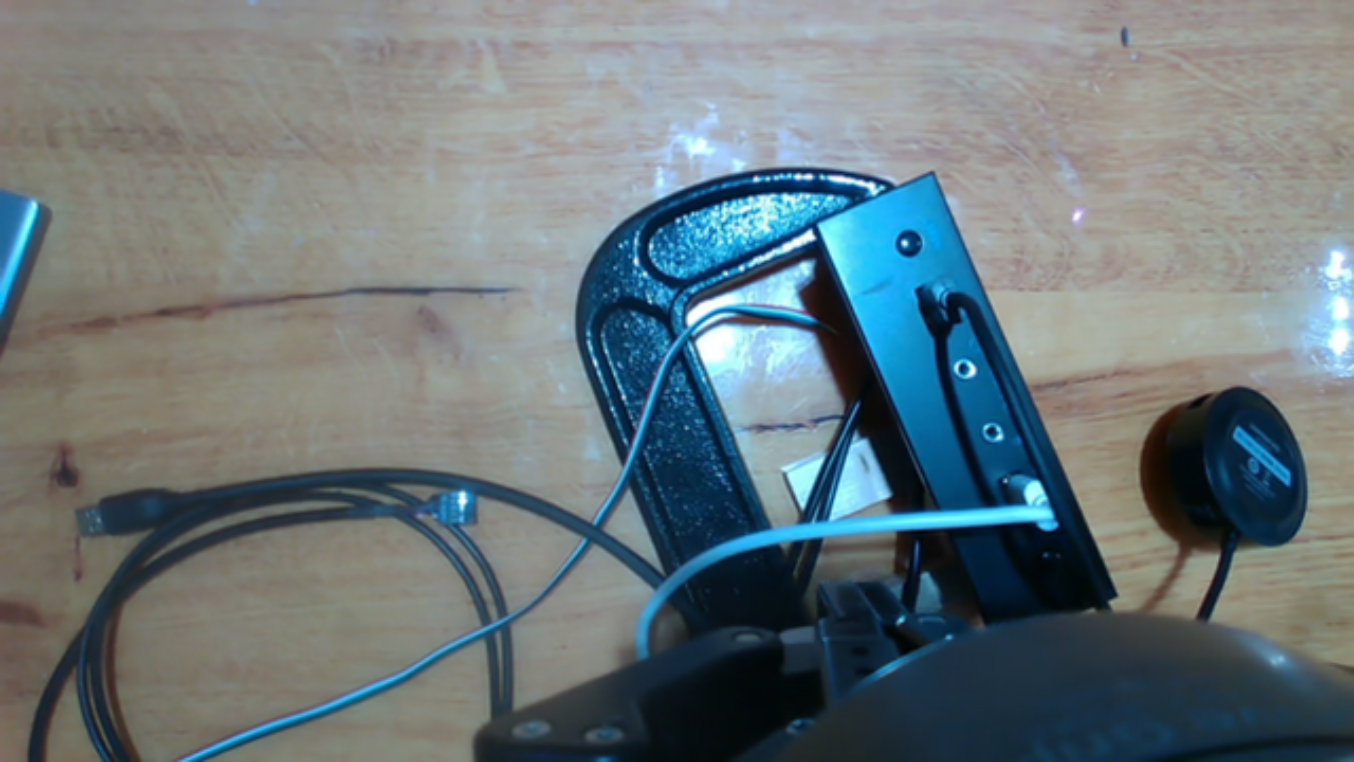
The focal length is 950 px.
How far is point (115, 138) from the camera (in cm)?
39.9
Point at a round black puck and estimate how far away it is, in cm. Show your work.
Position in the image: (1238, 473)
Endpoints: (1217, 392), (1254, 542)
Span in pixels = √((1254 − 1217)² + (542 − 392)²) = 154 px
Real span ≈ 5.6 cm
Depth = focal length × real span / span in pixels = 950 × 5.6 / 154 = 34.5 cm
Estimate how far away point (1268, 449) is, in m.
0.362
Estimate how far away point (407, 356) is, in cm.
39.4
